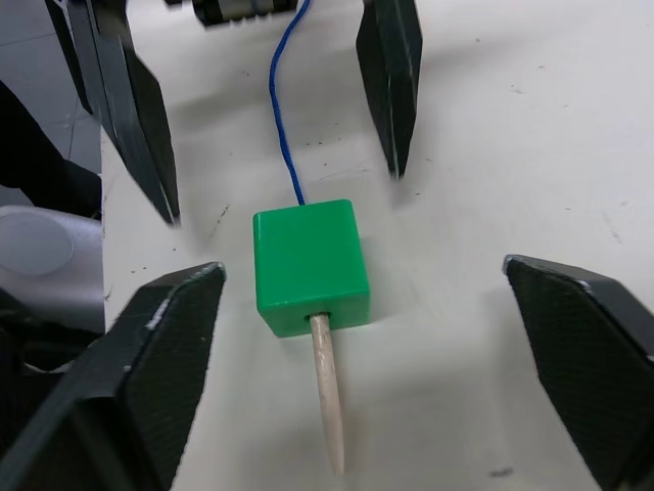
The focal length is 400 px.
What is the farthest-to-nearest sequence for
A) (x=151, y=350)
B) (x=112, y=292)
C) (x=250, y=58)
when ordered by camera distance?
1. (x=250, y=58)
2. (x=112, y=292)
3. (x=151, y=350)

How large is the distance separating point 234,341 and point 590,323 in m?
0.093

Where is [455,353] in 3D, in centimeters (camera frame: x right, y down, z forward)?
(3.7, 3.2, 11.6)

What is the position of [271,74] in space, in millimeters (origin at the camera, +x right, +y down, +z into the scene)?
(-25, -75, 179)

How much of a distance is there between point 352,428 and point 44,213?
31.8 centimetres

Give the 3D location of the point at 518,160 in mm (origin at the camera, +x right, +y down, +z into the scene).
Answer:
(71, -30, 147)

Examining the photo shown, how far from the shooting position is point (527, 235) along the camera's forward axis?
0.434 ft

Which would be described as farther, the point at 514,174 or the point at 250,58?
the point at 250,58

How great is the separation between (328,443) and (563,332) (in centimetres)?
6.6

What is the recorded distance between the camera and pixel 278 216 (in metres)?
0.113

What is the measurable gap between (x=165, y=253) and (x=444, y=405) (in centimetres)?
10.3

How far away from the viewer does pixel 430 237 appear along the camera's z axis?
0.135 meters

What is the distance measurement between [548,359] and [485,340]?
3.3cm

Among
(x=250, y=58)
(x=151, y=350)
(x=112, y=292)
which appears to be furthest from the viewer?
(x=250, y=58)

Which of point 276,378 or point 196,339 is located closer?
point 196,339

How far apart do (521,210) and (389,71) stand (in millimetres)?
65

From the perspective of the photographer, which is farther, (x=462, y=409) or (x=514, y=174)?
(x=514, y=174)

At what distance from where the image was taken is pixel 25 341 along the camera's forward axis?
0.296 meters

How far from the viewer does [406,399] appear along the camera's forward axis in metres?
0.111

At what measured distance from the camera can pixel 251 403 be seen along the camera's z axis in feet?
0.374

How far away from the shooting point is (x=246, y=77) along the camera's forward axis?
0.181 m

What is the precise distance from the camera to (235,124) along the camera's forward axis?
168 mm

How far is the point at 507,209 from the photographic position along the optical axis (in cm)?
13.8
